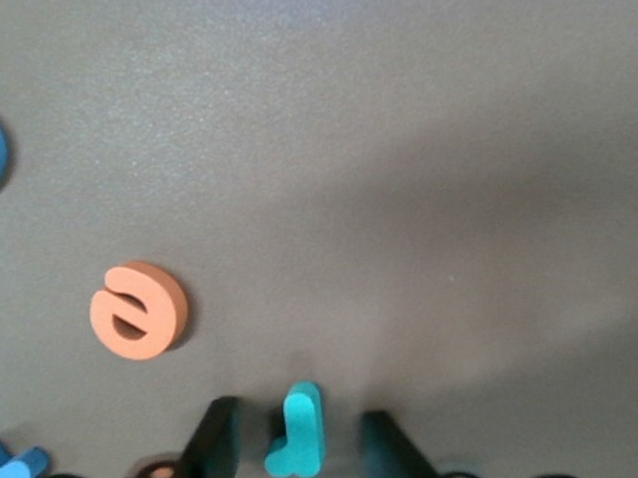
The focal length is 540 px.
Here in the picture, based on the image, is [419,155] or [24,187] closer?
[419,155]

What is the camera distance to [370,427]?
0.14 metres

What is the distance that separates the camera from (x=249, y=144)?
0.464 ft

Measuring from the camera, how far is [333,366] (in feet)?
0.49

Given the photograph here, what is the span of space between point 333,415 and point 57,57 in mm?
124

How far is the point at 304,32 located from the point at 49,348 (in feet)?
0.39

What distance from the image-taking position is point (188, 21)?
0.14 metres

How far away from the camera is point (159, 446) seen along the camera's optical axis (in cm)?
16.3

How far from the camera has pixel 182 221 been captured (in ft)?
0.49

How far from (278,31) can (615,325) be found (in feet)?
0.37

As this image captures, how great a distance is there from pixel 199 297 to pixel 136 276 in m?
0.02

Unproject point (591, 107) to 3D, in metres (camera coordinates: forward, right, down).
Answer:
(0.125, 0.065, -0.032)

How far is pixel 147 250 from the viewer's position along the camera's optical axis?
0.15 metres

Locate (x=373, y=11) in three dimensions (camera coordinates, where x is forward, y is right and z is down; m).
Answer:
(0.130, 0.013, -0.056)

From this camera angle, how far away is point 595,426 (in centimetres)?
13.8

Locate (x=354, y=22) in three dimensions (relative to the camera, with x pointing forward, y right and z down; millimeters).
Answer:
(131, 9, -53)

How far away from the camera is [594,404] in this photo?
0.451ft

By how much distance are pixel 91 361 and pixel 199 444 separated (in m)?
0.05

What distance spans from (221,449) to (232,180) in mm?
72

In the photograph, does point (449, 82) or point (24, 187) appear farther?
point (24, 187)
